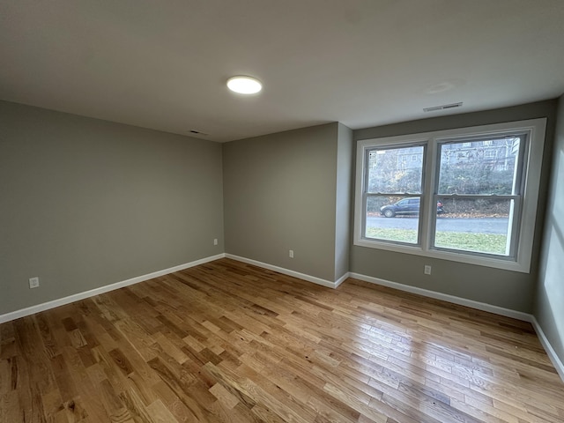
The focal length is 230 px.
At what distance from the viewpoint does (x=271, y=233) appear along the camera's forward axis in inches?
156

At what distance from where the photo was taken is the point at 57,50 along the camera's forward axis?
150 cm

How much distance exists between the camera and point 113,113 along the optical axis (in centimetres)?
276

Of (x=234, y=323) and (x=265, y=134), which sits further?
(x=265, y=134)

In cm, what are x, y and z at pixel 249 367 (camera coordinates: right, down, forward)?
(-26, 127, 186)

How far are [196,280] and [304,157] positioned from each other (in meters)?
2.53

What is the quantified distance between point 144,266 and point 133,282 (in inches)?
10.1

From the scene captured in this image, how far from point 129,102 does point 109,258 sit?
2124mm

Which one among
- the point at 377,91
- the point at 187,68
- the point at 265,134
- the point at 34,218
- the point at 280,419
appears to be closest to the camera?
the point at 280,419

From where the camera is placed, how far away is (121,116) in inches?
114

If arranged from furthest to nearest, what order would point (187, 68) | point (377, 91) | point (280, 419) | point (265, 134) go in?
1. point (265, 134)
2. point (377, 91)
3. point (187, 68)
4. point (280, 419)

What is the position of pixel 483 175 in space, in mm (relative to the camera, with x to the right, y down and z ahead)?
(2373, -421, 2686)

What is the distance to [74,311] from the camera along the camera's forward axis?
2.66 meters

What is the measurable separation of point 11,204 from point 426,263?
4924 millimetres

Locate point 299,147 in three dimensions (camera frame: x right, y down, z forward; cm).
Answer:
(26, -97, 346)

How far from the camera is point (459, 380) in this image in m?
1.74

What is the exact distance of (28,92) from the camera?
2.16 m

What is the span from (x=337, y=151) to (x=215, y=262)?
3.06 metres

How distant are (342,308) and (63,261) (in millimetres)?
3462

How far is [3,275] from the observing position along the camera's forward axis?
8.00ft

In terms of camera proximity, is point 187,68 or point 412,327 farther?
point 412,327

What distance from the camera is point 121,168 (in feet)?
10.6

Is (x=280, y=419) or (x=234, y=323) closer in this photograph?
(x=280, y=419)
